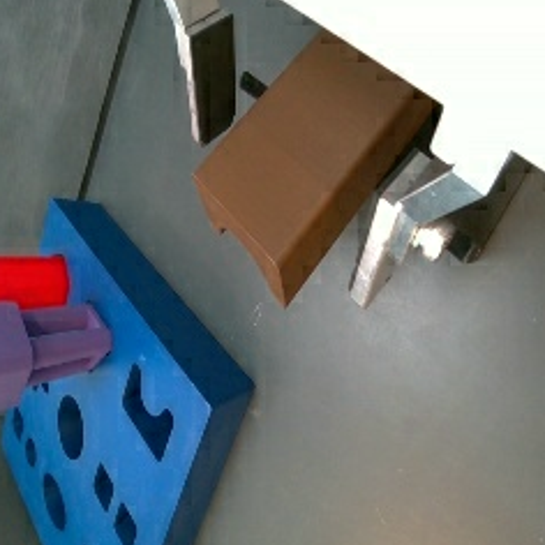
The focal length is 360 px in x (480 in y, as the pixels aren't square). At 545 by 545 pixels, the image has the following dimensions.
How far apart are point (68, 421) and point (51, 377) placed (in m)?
0.09

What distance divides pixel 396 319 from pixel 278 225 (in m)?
0.12

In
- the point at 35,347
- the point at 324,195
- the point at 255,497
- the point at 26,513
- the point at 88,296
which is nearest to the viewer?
the point at 324,195

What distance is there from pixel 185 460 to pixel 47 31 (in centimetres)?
31.0

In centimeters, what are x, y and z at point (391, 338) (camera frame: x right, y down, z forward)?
(7.1, 2.9, 21.8)

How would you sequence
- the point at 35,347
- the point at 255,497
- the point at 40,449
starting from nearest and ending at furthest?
1. the point at 35,347
2. the point at 255,497
3. the point at 40,449

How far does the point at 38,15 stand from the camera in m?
0.31

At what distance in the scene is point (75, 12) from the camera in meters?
0.32

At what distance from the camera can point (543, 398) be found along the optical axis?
7.13 inches

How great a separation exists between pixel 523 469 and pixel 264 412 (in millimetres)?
154

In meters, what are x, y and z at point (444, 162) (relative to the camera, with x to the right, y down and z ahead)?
(0.046, -0.022, 0.098)

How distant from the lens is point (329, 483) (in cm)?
24.0

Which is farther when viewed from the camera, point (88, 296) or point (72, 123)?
point (72, 123)

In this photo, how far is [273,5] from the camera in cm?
25.7

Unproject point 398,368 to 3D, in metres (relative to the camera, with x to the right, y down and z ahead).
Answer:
(0.074, 0.043, 0.217)

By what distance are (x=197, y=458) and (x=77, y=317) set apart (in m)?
0.13

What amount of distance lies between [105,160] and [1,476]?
30.7 cm

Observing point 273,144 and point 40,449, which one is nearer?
point 273,144

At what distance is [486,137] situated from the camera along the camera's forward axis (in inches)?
3.34

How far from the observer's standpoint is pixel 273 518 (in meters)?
0.26

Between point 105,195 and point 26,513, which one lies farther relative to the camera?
point 26,513

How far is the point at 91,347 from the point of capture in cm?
26.5

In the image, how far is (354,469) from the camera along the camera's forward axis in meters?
0.23
